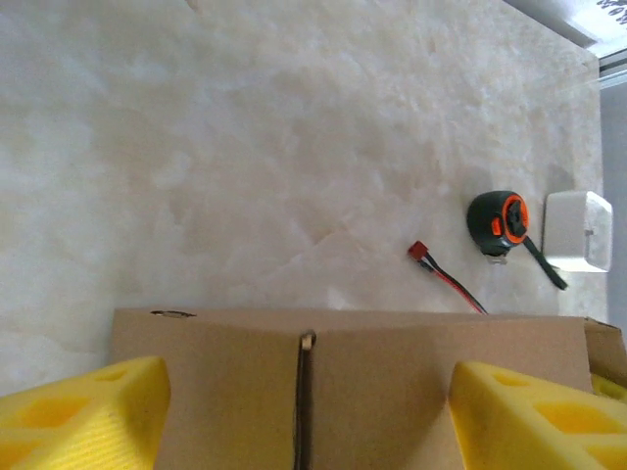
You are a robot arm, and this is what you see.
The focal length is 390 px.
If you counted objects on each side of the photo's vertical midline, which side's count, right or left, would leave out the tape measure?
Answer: left
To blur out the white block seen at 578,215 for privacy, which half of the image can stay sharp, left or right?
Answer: left
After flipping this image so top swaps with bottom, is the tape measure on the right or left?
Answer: right
